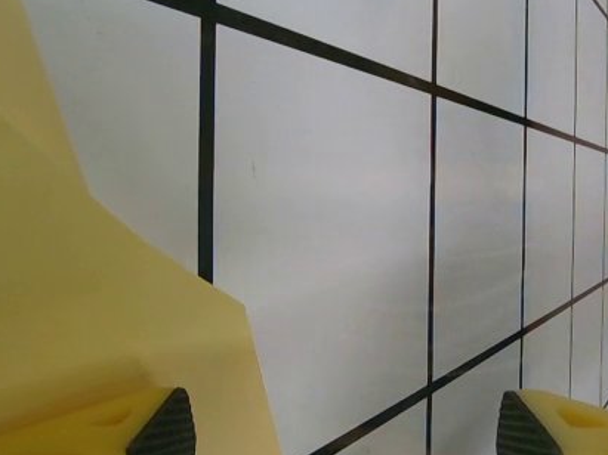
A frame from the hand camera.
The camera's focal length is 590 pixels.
> Give me the depth of the yellow paper near x=18, y=306. Use metres. Round it. Leave out the unit.
0.08
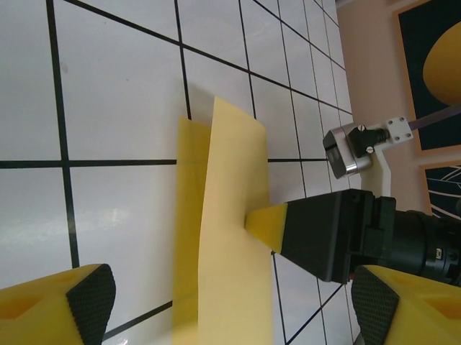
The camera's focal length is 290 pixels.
> Give me the depth of the yellow paper near x=231, y=165. Use metres. Round it. Leave out the unit.
0.25
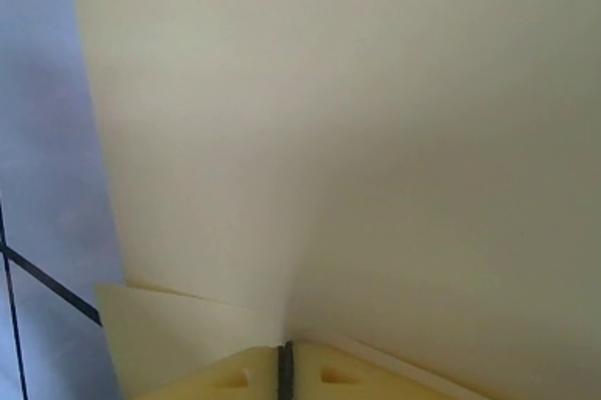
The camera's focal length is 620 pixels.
> Give me the depth of the paper near x=422, y=30. Use metres. Round it. Leave out the unit.
0.07
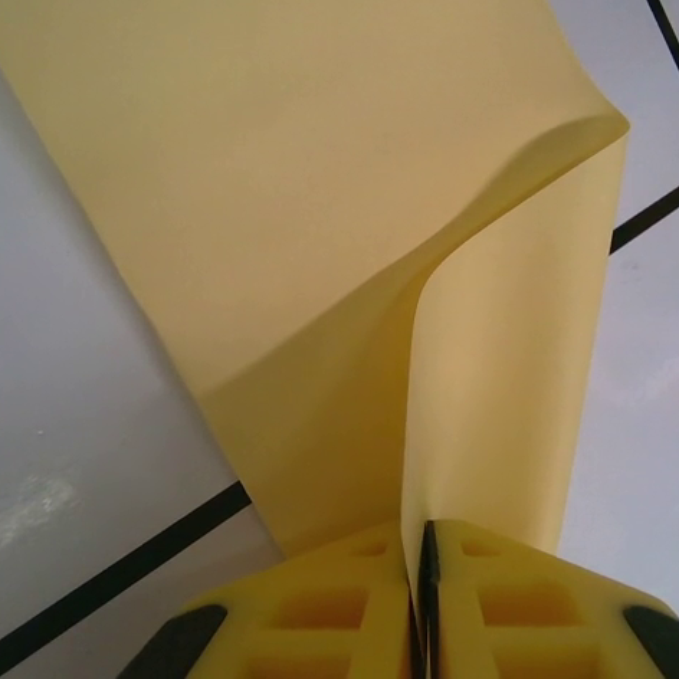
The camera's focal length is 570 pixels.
> Give me the depth of the yellow sheet near x=347, y=193. Use metres. Round it. Leave out the unit.
0.10
